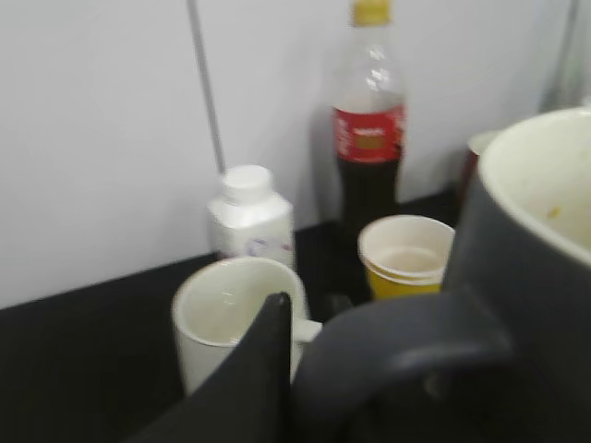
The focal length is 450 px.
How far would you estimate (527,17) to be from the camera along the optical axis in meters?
0.531

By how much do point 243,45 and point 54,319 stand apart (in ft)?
1.069

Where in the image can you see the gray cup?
(527, 277)

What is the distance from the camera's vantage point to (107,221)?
47.3 centimetres

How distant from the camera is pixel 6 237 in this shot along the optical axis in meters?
0.442

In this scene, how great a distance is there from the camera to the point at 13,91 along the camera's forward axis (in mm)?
384

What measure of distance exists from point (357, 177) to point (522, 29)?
27.3 centimetres

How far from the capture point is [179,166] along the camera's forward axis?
1.553ft

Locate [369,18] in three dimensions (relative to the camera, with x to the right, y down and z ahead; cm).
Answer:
(7.0, -17.6, 42.9)

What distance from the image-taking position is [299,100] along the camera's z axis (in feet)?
1.612

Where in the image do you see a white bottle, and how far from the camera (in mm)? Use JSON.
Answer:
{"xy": [249, 216], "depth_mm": 422}

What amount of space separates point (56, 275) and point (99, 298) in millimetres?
53

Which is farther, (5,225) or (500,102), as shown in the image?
(500,102)

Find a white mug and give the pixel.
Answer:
(230, 317)

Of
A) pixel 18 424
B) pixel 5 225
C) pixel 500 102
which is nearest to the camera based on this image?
pixel 18 424

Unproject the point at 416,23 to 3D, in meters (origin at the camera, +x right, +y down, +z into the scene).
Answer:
(0.125, -0.189, 0.472)

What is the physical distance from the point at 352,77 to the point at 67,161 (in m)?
0.283

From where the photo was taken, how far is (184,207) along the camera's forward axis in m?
0.499

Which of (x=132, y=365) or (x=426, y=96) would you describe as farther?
(x=426, y=96)

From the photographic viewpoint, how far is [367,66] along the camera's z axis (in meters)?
0.450
